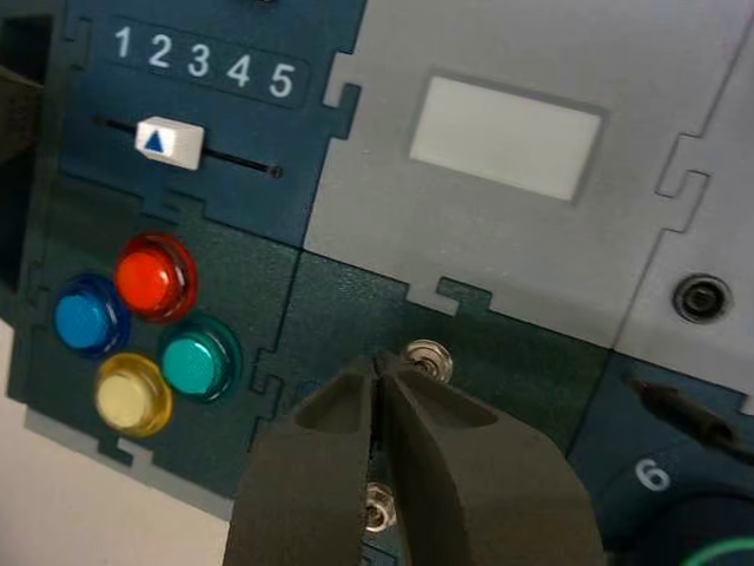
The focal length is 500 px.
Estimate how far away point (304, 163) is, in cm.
16.1
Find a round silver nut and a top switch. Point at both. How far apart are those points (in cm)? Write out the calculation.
Round silver nut: pixel (427, 353), depth ≈ 15.9 cm
Top switch: pixel (170, 140), depth ≈ 15.6 cm
Difference in the image plane ≈ 10.4 cm
Depth difference = 15.9 − 15.6 = 0.3 cm
Distance = √(difference in the image plane² + depth difference²) = √(10.4² + 0.3²) = 10.4 cm
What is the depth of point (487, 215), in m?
0.15
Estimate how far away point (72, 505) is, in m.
0.32
